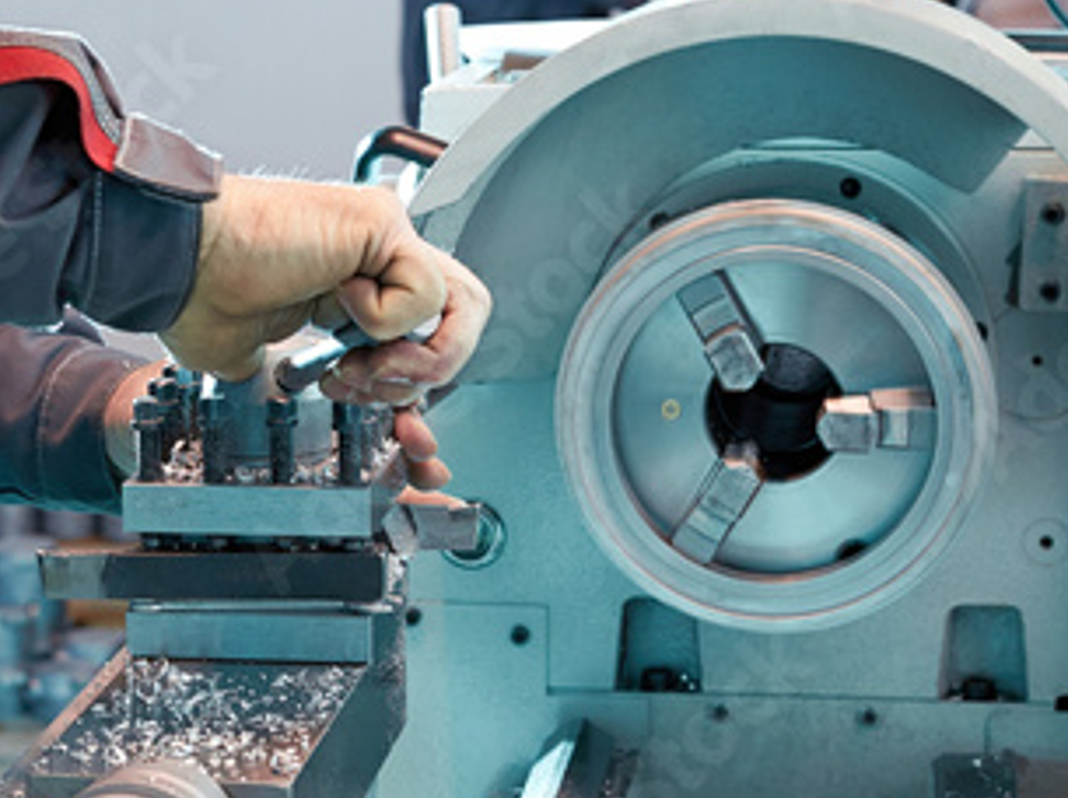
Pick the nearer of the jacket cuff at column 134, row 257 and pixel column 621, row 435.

jacket cuff at column 134, row 257

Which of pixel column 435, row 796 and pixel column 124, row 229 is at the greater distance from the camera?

pixel column 435, row 796

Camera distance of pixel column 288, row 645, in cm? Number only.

147

